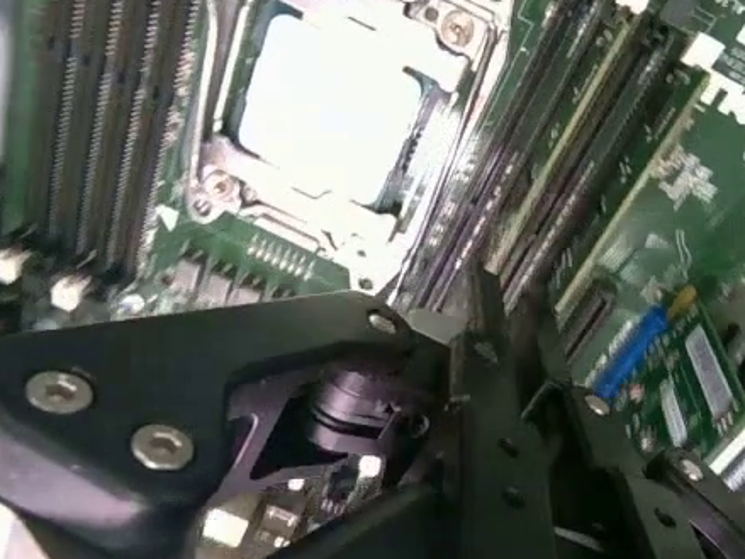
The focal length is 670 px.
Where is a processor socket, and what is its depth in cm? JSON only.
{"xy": [348, 77], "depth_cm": 17.7}
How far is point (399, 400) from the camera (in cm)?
11.1
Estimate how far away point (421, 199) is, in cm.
19.7
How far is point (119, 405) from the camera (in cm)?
7.2
